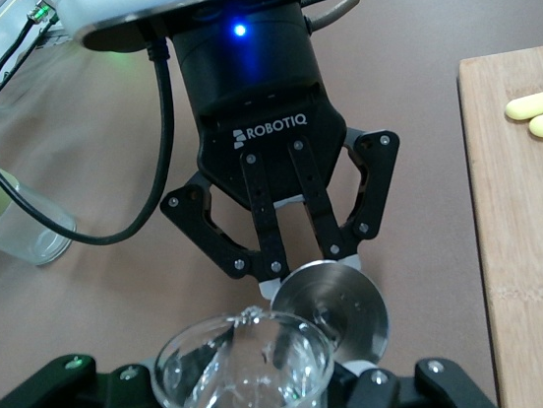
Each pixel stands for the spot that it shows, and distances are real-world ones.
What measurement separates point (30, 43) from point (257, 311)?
92.7cm

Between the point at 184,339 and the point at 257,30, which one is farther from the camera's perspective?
the point at 257,30

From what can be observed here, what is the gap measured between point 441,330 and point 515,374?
53 millimetres

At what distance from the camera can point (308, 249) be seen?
1.115 feet

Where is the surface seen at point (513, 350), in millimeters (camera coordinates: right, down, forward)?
(150, 90, 228)

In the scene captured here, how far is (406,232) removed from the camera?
0.313 m

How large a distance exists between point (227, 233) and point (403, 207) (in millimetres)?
171

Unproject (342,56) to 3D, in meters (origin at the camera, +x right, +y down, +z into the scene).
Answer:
(0.088, -0.182, 0.464)

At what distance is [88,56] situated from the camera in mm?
737

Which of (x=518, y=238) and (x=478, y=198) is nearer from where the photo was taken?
(x=518, y=238)

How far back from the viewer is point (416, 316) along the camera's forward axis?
0.276 metres

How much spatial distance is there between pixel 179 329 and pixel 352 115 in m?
0.275

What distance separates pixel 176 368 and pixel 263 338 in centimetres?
2.9

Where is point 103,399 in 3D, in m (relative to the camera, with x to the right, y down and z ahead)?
(-0.043, 0.051, 0.101)

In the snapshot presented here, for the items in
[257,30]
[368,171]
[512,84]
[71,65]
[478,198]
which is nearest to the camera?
[257,30]

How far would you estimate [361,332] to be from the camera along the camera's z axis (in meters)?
0.168

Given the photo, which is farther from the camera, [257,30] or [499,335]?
[499,335]

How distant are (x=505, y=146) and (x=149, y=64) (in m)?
0.545

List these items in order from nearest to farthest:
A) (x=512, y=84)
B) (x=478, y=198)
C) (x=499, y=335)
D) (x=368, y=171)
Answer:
(x=368, y=171) → (x=499, y=335) → (x=478, y=198) → (x=512, y=84)

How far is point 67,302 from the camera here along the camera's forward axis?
0.414 metres

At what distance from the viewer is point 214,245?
0.202m

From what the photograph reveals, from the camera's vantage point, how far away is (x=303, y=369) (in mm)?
116

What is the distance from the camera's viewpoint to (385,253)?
0.311 meters
